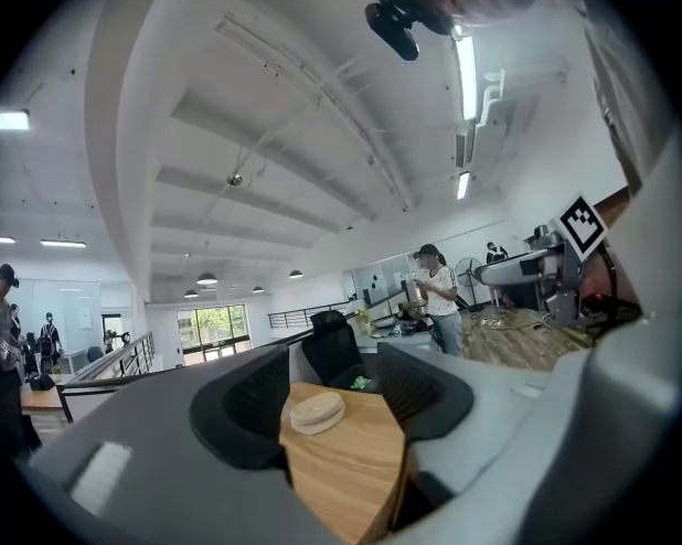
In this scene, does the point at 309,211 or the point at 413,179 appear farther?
the point at 309,211

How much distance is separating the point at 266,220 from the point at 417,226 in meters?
4.698

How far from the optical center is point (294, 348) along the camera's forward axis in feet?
3.604

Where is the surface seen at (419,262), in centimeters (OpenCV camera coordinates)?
(81.3, -10.6, 162.8)

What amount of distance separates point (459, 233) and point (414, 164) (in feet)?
8.557

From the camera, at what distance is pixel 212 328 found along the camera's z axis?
5.327 metres

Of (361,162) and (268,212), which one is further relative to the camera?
(268,212)

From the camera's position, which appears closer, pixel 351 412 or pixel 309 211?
pixel 351 412

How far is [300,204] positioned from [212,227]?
8.430 feet

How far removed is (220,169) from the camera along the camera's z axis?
231.3cm

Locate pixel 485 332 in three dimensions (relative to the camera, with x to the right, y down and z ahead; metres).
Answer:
(2.624, 1.109, 2.420)

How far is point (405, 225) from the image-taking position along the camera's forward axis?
5.232 meters

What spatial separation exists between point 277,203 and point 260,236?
1680 millimetres

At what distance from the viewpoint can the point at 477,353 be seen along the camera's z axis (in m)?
1.906

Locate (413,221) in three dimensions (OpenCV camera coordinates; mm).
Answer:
(2377, -1678, 5102)

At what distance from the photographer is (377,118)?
1936 mm

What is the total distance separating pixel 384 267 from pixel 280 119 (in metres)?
5.204

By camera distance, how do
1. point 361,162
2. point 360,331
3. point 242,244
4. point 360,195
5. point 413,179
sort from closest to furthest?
point 360,331 → point 361,162 → point 413,179 → point 360,195 → point 242,244

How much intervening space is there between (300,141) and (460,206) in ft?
15.792

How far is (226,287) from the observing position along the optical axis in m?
5.723

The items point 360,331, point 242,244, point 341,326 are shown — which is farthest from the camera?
point 242,244

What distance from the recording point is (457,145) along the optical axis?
5.912 feet

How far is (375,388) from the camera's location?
0.980 meters
